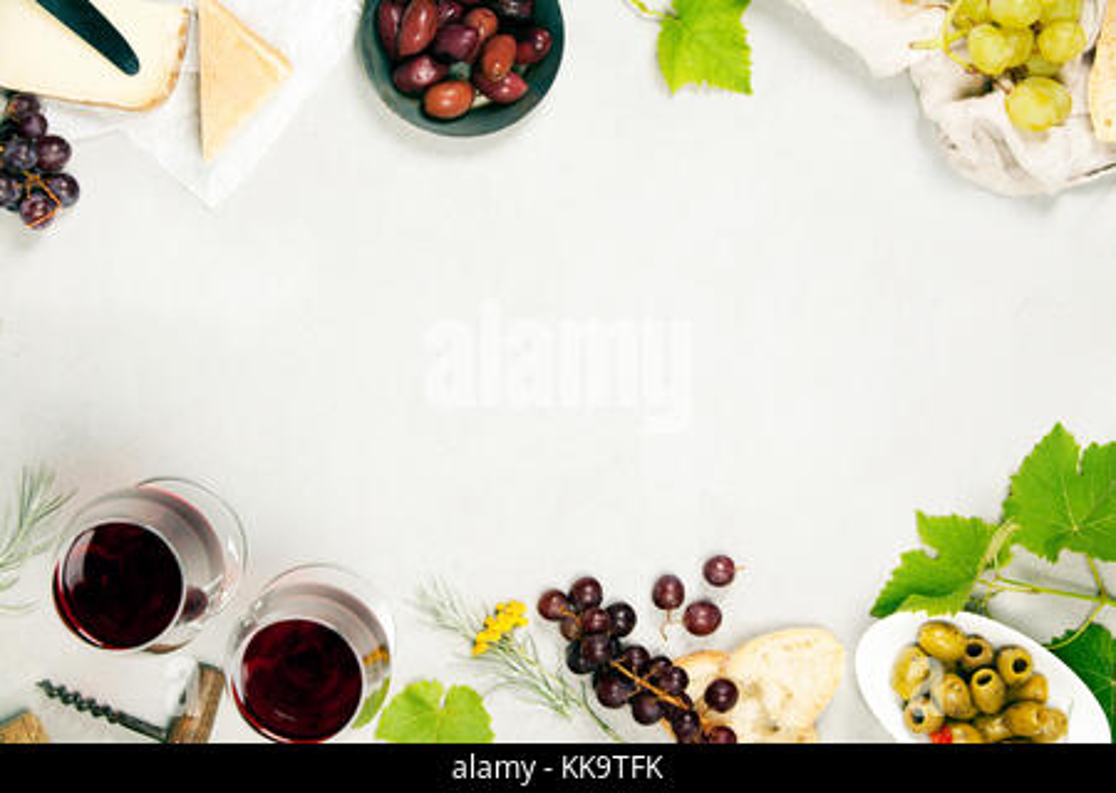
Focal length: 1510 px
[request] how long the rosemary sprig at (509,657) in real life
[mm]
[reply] 141 mm
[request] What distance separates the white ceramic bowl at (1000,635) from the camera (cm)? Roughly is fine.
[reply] 83 cm
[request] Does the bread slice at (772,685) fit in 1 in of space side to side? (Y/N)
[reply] N
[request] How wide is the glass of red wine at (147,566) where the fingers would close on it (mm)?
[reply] 81 mm
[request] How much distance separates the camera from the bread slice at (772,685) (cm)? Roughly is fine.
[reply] 86 cm
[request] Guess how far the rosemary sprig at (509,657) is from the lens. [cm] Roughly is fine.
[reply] 85 cm
